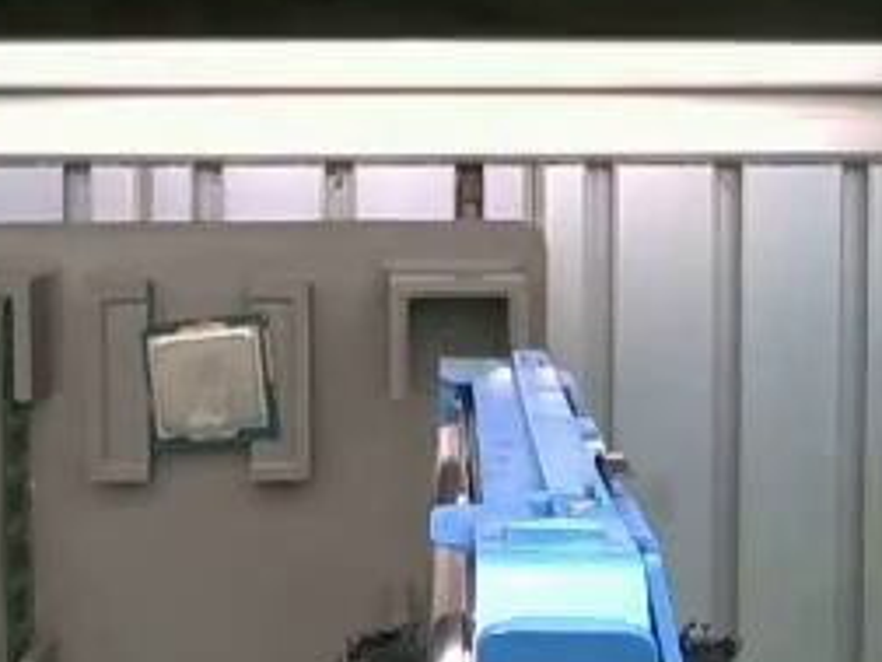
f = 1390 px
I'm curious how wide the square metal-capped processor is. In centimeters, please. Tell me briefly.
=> The true width of the square metal-capped processor is 3.6 centimetres.
